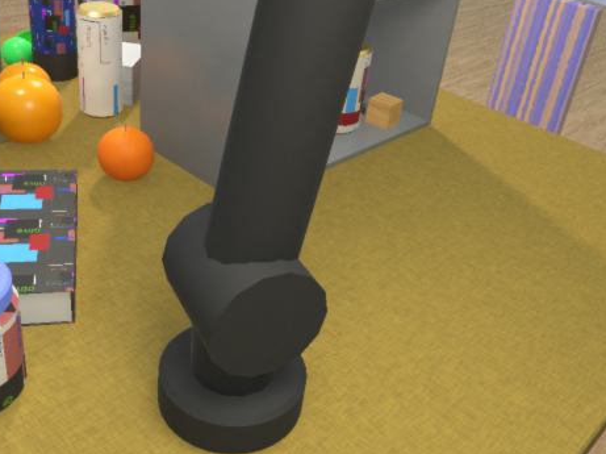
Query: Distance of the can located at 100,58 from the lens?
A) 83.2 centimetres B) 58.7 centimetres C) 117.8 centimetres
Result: A) 83.2 centimetres
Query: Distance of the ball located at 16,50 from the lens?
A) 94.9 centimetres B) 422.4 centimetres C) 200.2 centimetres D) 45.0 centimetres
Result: A) 94.9 centimetres
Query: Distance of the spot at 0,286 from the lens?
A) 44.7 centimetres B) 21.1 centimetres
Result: A) 44.7 centimetres
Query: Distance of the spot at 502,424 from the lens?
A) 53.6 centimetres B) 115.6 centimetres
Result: A) 53.6 centimetres
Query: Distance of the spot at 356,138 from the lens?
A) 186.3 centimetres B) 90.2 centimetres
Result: B) 90.2 centimetres
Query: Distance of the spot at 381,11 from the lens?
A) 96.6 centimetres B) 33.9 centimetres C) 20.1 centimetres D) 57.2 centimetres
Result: A) 96.6 centimetres
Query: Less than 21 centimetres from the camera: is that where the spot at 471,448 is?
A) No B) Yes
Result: A) No
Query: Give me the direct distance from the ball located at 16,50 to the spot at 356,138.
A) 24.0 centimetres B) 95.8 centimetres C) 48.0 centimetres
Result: C) 48.0 centimetres
